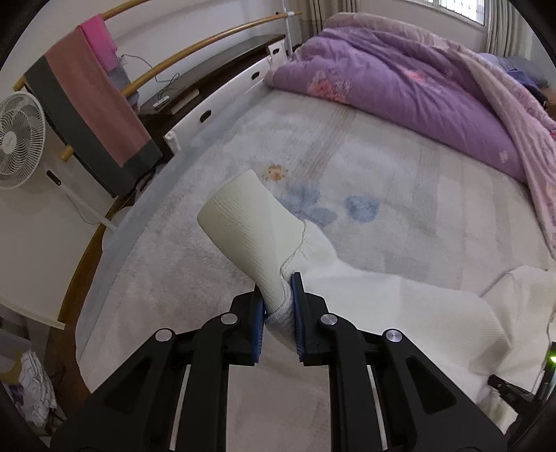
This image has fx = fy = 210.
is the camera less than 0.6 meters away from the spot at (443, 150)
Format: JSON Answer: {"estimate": true}
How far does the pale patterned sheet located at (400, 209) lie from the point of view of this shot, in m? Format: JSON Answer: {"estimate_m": 0.321}
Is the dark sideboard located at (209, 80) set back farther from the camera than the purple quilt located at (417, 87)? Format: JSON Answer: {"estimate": true}
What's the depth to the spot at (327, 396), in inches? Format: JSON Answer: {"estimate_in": 8.2}
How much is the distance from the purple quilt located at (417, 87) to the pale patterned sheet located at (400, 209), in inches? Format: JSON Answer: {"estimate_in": 14.6}
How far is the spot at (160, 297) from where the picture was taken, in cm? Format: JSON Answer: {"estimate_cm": 30.4}
